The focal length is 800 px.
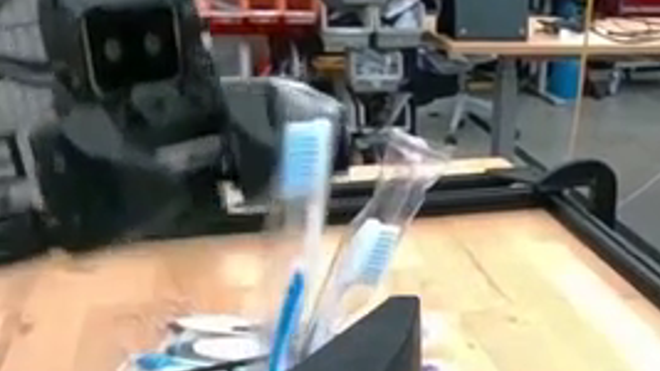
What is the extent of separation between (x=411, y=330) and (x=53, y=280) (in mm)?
678

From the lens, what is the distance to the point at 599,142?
402.3cm

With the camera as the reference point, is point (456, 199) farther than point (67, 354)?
Yes

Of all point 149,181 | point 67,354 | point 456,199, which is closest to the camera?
point 149,181

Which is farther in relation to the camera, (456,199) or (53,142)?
(456,199)

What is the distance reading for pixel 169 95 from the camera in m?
0.42

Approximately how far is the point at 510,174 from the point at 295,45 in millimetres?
1611

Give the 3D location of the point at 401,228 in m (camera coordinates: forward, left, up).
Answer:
(0.342, -0.032, -0.019)

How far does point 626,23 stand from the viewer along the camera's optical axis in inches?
106.03

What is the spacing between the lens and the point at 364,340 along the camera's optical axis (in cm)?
8.9

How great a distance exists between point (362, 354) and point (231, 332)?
1.745 ft

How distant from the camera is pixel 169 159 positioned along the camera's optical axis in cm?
41.0

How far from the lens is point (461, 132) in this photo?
391.5cm

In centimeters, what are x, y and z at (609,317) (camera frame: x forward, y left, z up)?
(62.0, -22.7, -10.8)

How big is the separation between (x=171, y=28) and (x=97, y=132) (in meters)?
0.07

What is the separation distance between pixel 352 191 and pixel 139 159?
481 millimetres

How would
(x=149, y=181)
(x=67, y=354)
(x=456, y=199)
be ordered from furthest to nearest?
(x=456, y=199), (x=67, y=354), (x=149, y=181)

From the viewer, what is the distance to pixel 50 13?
39.5 centimetres

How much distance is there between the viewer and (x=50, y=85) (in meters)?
0.41

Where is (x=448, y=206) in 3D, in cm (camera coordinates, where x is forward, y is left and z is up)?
(84.4, -12.8, -2.2)

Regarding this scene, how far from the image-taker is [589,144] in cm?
402.8

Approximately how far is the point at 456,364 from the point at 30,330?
12.60 inches
